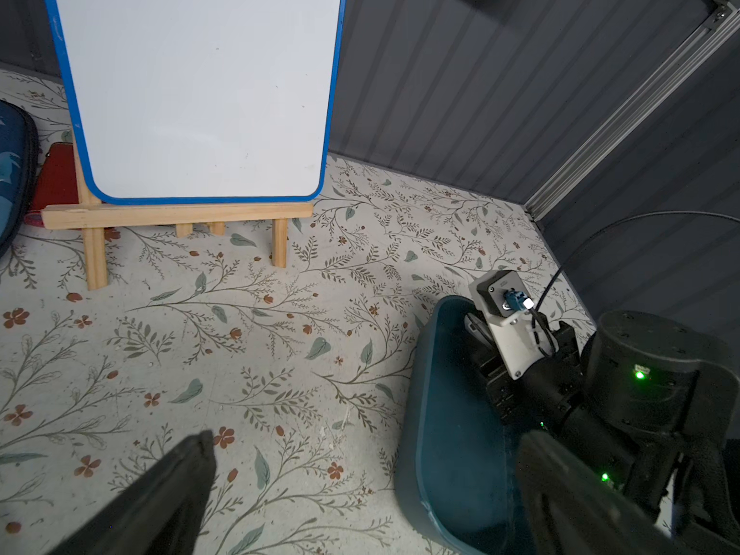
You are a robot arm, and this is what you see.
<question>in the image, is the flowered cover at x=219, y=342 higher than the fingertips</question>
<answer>Yes.</answer>
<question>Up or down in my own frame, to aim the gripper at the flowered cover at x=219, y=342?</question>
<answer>Move the gripper down.</answer>
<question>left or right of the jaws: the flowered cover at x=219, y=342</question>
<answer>The flowered cover at x=219, y=342? left.</answer>
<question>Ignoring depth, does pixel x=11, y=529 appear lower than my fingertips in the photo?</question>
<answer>Yes.</answer>
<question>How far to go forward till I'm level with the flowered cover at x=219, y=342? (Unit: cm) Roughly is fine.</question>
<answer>The flowered cover at x=219, y=342 is 19 centimetres ahead.</answer>
